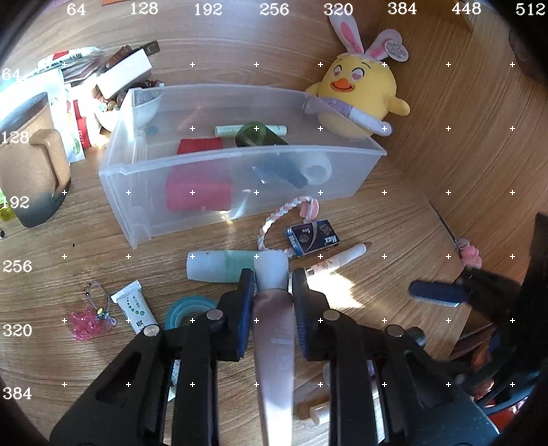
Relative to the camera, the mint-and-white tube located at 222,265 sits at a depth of 14.1 centimeters.
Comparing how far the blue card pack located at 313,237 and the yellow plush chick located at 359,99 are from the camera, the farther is the yellow plush chick.
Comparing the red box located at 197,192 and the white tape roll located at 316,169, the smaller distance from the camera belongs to the red box.
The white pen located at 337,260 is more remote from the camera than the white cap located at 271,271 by 6.1 centimeters.
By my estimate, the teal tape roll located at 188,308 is 11.4 centimeters from the camera.
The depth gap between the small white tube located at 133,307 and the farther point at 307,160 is 5.5 centimeters.
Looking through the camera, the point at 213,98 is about 22.2 centimeters away.
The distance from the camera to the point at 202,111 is 23.1 centimeters.
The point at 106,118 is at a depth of 17.4 centimeters.
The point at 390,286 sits 17.9 centimeters from the camera.
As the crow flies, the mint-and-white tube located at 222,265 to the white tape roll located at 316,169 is 11.0 centimeters.
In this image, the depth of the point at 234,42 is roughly 24.9 centimeters.
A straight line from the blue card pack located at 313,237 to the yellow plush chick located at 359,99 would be 26.0 centimeters long.
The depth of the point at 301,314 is 8.2 centimeters.
